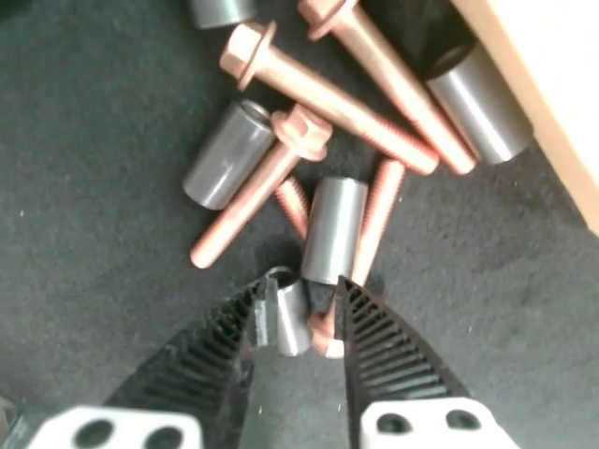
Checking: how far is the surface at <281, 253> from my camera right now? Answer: I'd estimate 6.6 in.
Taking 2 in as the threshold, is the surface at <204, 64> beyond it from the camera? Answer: yes
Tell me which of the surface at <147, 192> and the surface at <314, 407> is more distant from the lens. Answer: The surface at <314, 407>, it's more distant.
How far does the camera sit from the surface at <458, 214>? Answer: It's about 6.1 in away.
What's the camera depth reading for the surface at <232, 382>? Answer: Around 3.6 in.
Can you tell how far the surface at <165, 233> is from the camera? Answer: It's 6.5 in away.
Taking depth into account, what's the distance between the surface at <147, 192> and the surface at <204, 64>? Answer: approx 2.1 in
